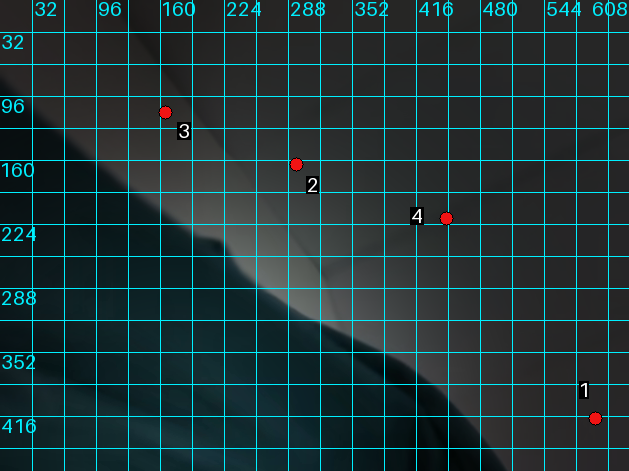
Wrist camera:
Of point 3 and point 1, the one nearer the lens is point 3.
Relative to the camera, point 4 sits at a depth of forty-seven inches.
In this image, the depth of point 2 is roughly forty inches.
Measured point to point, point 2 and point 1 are twenty-four inches apart.
